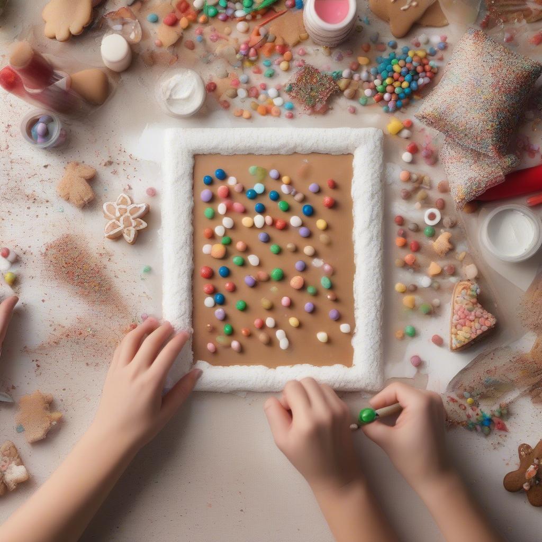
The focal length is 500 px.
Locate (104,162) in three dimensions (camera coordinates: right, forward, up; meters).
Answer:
(-0.30, 0.90, 0.20)

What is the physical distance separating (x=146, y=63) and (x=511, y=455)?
0.96m

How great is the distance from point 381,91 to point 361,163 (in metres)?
0.14

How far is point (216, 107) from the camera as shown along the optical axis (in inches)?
35.2

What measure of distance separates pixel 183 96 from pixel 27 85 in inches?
10.0

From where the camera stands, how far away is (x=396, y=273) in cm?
89

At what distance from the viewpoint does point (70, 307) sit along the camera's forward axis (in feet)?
2.94

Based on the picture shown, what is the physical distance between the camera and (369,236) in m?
0.86

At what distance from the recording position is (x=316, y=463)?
78 centimetres

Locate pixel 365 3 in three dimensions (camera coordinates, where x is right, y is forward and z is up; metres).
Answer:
(0.17, 0.89, 0.48)

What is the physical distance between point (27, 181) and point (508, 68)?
85 cm

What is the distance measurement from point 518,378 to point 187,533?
0.64 m

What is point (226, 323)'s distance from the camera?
874 millimetres

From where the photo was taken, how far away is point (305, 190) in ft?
2.88

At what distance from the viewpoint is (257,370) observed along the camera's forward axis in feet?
2.83

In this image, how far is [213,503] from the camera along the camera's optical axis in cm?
87

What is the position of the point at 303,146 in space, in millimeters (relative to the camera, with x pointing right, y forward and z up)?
(57, 868, 218)

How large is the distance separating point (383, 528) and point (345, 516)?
0.07 metres
